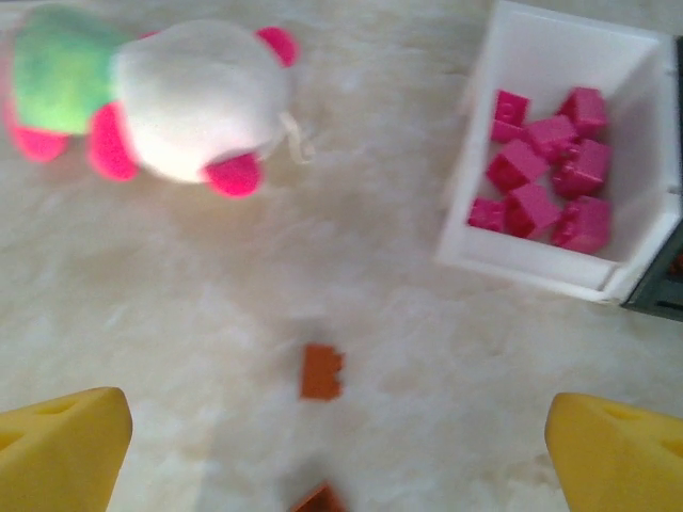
If a laser pointer's dot moved from the magenta-pink lego at (582, 232) to the orange-brown lego at (323, 363) on a screen displaying this picture, would it travel right or left?
Answer:
left
To pan the camera from the magenta-pink lego at (582, 232) toward the orange-brown lego at (323, 363), which way should it turn, left or right?
Answer:
left
